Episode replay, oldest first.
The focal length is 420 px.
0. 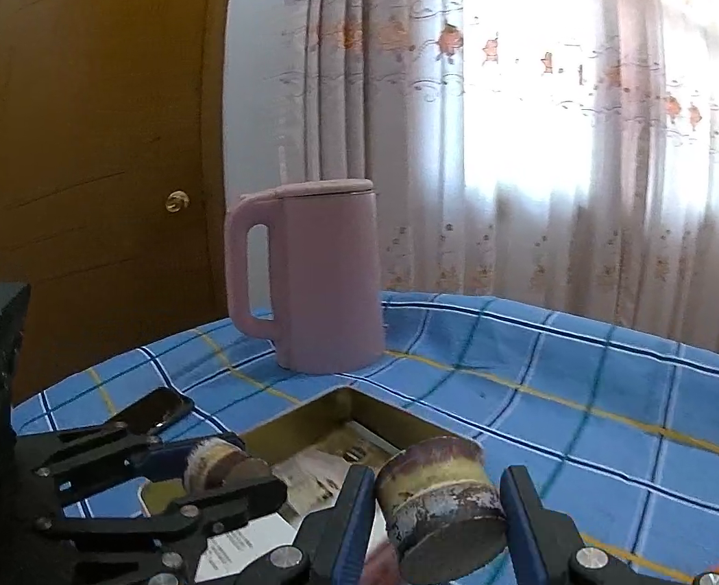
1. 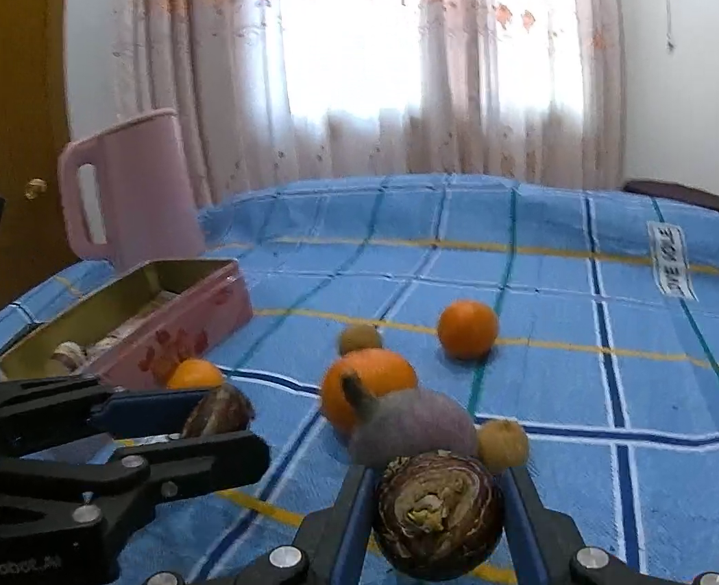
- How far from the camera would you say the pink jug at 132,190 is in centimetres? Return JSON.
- {"answer_cm": 48.2}
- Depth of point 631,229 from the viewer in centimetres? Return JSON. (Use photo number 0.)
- {"answer_cm": 127.3}
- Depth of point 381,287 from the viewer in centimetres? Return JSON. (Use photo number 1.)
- {"answer_cm": 35.1}
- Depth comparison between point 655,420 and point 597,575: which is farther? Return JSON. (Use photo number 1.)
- {"answer": "point 655,420"}
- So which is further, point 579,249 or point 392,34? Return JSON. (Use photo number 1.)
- {"answer": "point 392,34"}
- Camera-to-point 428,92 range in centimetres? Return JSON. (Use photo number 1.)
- {"answer_cm": 137.5}
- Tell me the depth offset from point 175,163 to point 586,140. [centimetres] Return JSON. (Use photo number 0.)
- {"answer_cm": 18.4}
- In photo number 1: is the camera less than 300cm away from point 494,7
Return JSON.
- {"answer": true}
